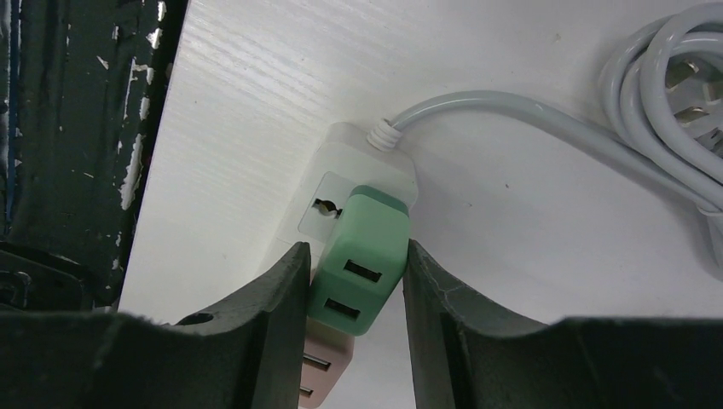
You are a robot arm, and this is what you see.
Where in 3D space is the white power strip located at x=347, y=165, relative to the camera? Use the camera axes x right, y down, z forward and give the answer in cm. (-0.5, -1.7, 15.6)
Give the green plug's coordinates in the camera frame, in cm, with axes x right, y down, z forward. (0.1, 1.9, 12.2)
